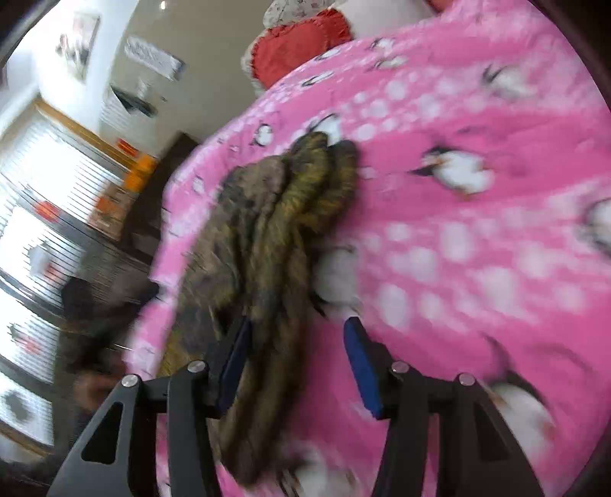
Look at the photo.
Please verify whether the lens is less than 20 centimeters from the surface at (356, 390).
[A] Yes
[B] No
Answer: A
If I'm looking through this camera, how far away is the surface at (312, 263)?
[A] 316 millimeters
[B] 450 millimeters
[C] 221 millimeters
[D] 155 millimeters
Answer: D
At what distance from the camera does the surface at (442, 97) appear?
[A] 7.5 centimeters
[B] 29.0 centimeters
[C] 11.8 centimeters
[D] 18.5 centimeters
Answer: C
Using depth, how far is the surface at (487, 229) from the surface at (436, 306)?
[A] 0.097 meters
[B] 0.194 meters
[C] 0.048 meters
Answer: C
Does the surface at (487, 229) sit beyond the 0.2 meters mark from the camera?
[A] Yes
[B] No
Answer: B
